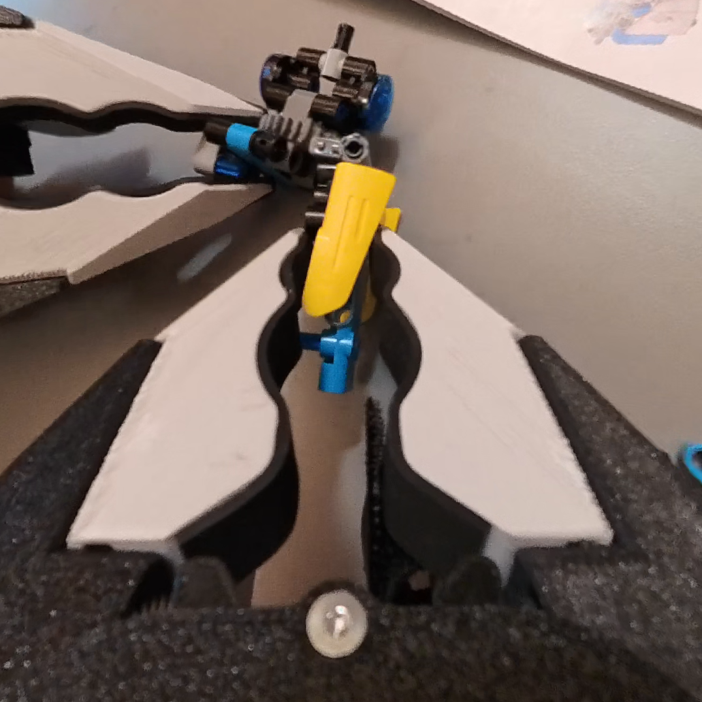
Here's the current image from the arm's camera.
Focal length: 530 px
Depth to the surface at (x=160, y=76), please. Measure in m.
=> Roughly 0.139 meters
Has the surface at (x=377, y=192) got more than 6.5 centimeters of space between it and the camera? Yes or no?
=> Yes
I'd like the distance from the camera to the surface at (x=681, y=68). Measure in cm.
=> Roughly 13.1 centimeters
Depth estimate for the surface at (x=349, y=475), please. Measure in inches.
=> Roughly 6.4 inches
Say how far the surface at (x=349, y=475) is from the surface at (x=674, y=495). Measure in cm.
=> Roughly 10.2 centimeters
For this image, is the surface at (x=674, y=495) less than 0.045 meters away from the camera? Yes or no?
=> No
